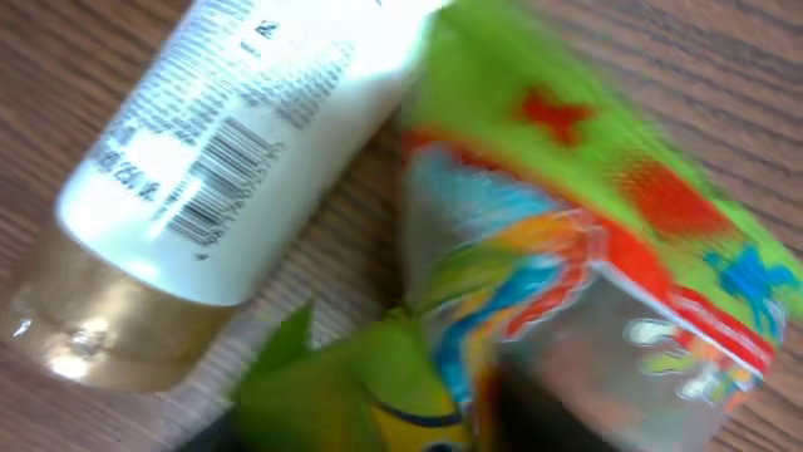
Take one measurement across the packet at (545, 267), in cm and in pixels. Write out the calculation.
True size: about 13.8 cm
Edge pixels: (409, 144), (720, 426)
Size in pixels = sqrt((720 - 409)^2 + (426 - 144)^2) = 420 px
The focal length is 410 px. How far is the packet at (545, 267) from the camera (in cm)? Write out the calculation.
Depth = focal length * true size / size in pixels = 410 * 13.8 / 420 = 13.5 cm
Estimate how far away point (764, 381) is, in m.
0.13
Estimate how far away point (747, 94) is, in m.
0.13
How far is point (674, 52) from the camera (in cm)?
12.7
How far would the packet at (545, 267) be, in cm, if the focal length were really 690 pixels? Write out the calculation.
Depth = focal length * true size / size in pixels = 690 * 13.8 / 420 = 22.7 cm
